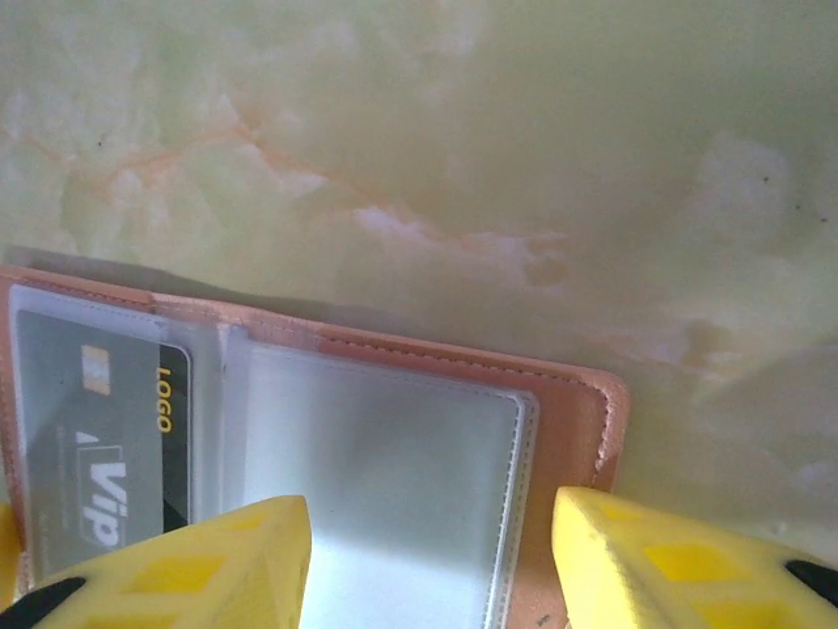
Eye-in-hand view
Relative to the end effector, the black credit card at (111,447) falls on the left.
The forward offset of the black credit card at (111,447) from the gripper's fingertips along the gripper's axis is 3.2 cm.
